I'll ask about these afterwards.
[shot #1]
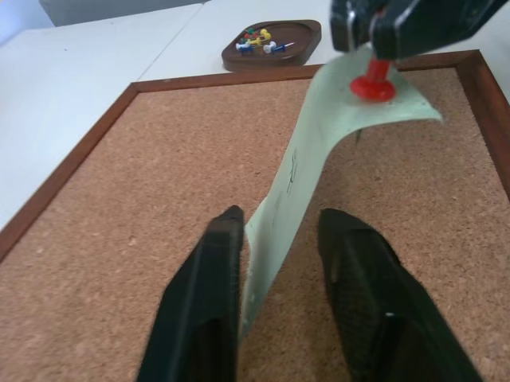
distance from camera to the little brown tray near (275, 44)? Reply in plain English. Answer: Around 30.3 cm.
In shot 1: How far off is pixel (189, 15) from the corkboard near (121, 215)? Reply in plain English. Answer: Looks like 38.6 cm.
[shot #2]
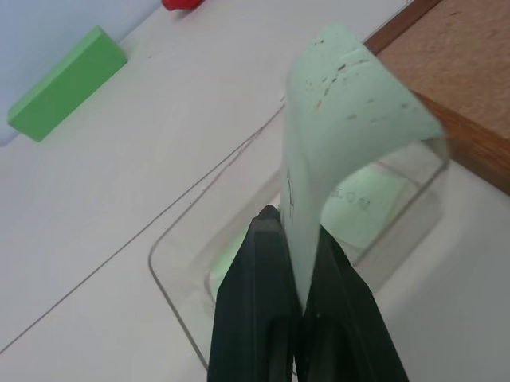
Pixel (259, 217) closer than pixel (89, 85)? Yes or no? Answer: yes
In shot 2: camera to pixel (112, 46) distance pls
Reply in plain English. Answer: Pixel (112, 46) sits about 46.3 cm away.
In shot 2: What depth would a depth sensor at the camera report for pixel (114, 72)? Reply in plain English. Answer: 48.6 cm.
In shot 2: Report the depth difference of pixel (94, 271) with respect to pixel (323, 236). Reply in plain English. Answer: The gap is 20.7 cm.
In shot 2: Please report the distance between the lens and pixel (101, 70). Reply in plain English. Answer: Around 47.6 cm.
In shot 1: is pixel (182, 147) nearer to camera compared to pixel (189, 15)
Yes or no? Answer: yes
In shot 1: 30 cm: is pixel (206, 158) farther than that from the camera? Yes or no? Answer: no
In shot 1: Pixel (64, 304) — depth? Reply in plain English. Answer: That's 14.8 cm.
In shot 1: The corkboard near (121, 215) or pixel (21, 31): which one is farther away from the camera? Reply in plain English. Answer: It's pixel (21, 31).
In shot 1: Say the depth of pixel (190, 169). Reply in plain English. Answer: Approximately 19.8 cm.
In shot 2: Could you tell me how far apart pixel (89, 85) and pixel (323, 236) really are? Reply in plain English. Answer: I get 52.0 cm.
